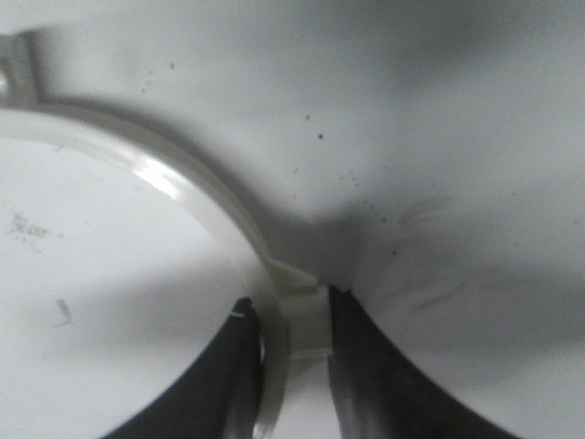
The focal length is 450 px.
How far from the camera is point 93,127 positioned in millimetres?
96

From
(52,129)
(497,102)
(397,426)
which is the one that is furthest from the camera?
(497,102)

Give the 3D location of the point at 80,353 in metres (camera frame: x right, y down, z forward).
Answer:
(-0.059, 0.041, 0.129)

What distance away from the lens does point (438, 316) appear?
0.13m

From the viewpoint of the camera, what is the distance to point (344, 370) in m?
0.08

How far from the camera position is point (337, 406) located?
86 millimetres

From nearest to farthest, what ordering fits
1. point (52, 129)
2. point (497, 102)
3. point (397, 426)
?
point (397, 426), point (52, 129), point (497, 102)

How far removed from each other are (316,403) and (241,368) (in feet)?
0.21

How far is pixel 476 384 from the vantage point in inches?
5.50

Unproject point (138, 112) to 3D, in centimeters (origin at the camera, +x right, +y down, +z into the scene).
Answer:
(-3.7, -2.4, 11.2)

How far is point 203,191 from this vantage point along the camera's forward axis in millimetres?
100

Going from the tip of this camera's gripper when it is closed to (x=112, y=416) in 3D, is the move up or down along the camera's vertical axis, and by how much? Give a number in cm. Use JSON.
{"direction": "down", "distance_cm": 3.0}

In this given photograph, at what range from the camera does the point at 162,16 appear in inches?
4.21

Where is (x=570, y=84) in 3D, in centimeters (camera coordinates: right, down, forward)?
(7.3, -3.2, 11.7)

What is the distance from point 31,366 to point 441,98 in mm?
135

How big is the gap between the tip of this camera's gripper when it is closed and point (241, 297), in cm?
1.9

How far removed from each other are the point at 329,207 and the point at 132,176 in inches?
2.05

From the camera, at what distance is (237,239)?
103mm

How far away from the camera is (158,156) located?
9.8cm

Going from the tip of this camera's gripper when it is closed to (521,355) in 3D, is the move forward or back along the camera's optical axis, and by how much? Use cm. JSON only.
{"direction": "forward", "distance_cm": 2.1}

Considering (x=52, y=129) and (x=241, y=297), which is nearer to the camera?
(x=52, y=129)

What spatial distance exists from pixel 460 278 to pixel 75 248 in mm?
107

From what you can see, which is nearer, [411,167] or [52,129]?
[52,129]

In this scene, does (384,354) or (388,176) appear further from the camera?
(388,176)

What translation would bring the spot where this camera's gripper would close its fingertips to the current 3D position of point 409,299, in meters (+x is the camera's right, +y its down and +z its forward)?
(0.032, -0.006, 0.014)

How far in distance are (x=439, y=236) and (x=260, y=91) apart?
0.206 feet

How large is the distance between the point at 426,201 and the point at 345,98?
3.6cm
